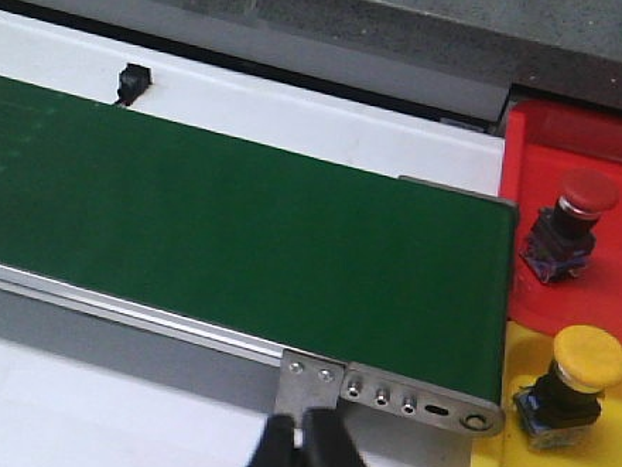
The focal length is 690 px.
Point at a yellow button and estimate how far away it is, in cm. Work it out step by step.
Location: (593, 360)
Edge pixels: (578, 325), (604, 388)
Span in pixels = √((604 - 578)² + (388 - 325)²) = 68 px
True span ≈ 3.5 cm
Depth = focal length × true span / span in pixels = 690 × 3.5 / 68 = 35.5 cm
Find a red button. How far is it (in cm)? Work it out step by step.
Location: (587, 187)
Edge pixels: (561, 191), (617, 191)
Span in pixels = 617 - 561 = 56 px
True span ≈ 3.4 cm
Depth = focal length × true span / span in pixels = 690 × 3.4 / 56 = 41.9 cm
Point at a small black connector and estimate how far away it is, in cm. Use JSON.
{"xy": [135, 77], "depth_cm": 58.6}
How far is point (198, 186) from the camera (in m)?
0.419
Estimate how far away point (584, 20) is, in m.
0.558
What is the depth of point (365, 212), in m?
0.419
